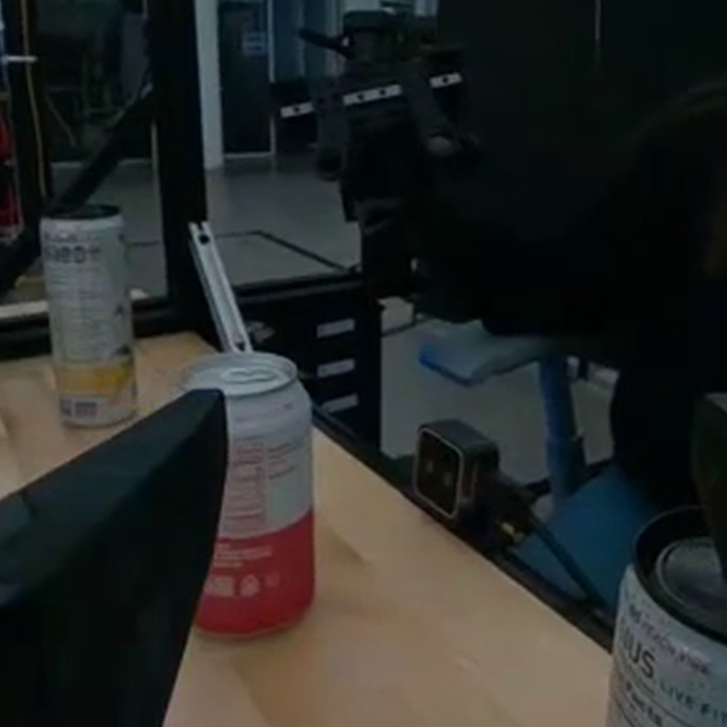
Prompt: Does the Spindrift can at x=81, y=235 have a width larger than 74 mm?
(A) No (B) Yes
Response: A

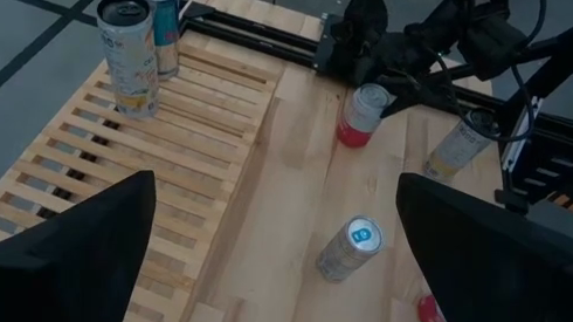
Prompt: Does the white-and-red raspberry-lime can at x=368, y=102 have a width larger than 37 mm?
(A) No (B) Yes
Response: B

